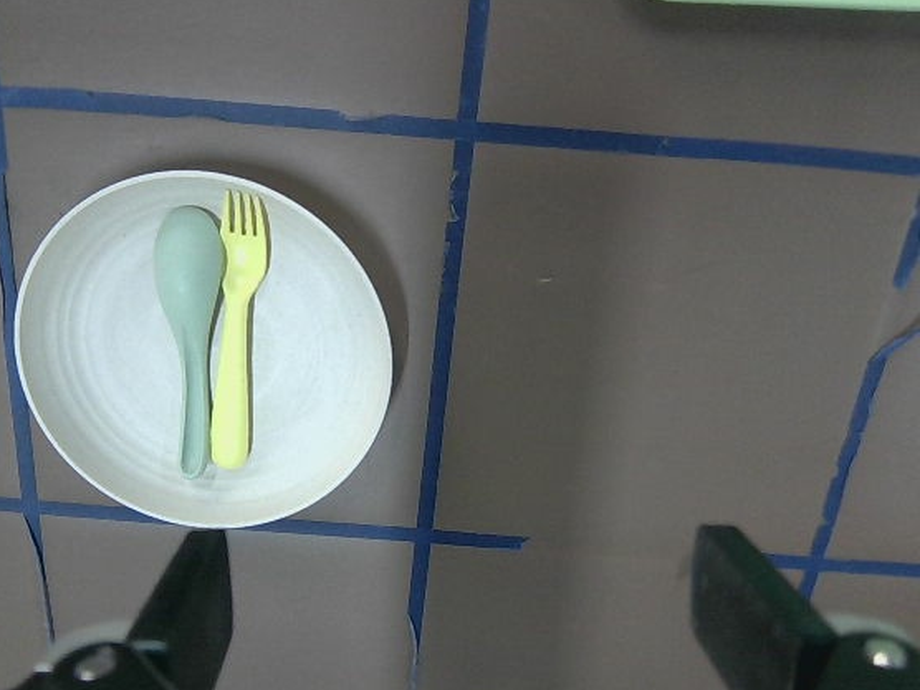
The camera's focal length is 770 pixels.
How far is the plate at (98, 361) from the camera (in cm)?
40.6
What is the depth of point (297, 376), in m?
0.438
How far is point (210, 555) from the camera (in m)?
0.131
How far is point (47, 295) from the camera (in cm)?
40.4
